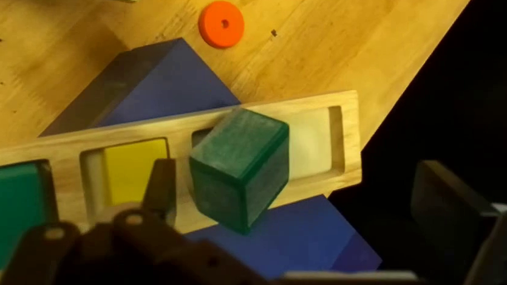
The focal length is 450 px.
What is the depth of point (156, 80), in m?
0.208
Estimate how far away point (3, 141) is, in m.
0.293
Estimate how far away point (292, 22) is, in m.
0.387
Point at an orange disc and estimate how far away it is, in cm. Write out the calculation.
Location: (220, 22)
Endpoints: (221, 1), (221, 48)
Span in pixels = 48 - 1 = 47 px
True span: about 3.6 cm
Depth = focal length * true span / span in pixels = 450 * 3.6 / 47 = 34.5 cm
